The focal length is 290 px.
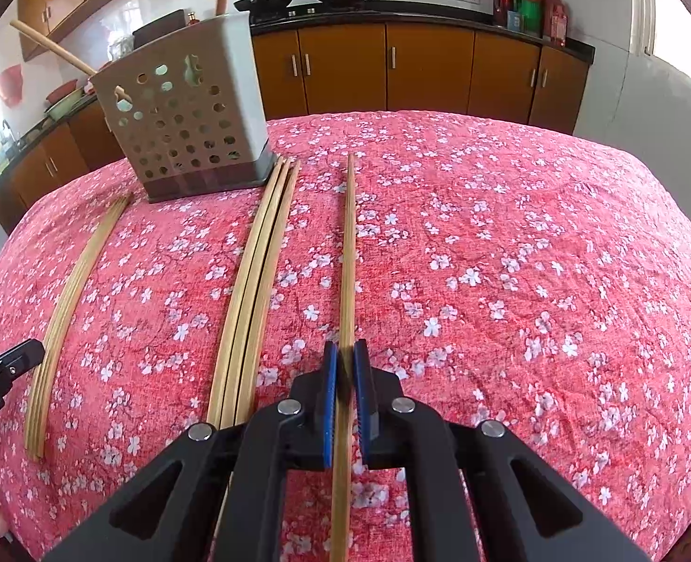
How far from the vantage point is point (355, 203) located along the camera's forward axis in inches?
7.41

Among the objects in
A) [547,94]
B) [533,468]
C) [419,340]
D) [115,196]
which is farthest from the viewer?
[547,94]

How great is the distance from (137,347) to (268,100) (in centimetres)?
132.1

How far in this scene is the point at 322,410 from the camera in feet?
0.246

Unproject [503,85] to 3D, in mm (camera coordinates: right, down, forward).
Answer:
(763, -938, 1002)

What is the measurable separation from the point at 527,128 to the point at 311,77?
3.546 feet

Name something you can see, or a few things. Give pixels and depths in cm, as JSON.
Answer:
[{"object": "single chopstick", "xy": [348, 253], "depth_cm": 15.8}, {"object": "holder", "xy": [182, 122], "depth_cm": 16.3}]

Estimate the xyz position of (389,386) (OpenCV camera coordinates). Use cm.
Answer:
(1.4, 3.4, 9.0)

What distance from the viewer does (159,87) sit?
135 mm

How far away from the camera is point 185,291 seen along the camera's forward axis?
0.151 meters

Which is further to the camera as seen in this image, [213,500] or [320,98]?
[320,98]

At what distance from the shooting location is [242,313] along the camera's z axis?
0.136m

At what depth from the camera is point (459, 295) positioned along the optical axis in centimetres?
14.1

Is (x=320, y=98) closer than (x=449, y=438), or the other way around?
(x=449, y=438)

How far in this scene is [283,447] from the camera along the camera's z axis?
6.2cm

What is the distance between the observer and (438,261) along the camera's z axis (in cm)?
15.5

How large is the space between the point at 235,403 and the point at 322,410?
0.187 ft

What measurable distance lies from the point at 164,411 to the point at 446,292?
0.153 meters
